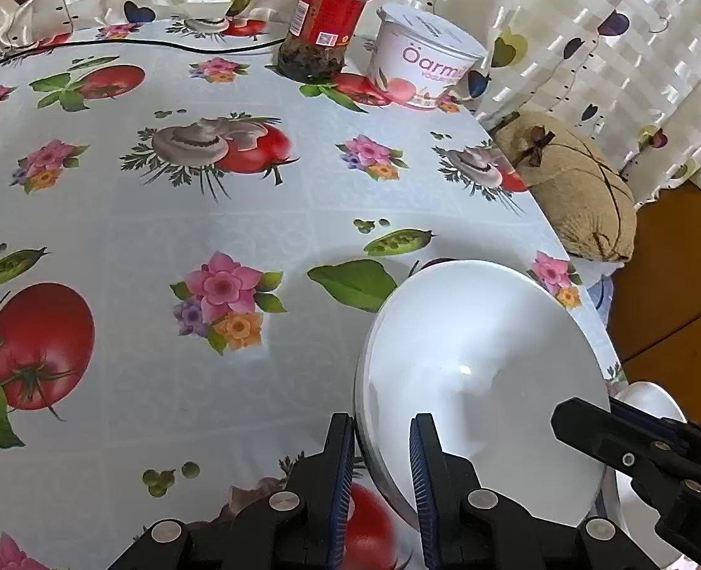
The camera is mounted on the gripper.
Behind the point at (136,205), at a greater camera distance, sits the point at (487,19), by 15.5 cm.
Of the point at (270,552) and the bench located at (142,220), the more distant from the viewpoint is the bench located at (142,220).
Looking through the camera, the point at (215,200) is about 22.1 cm away.
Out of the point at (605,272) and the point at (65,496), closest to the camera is the point at (65,496).
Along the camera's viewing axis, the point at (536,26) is 41.8 cm out.
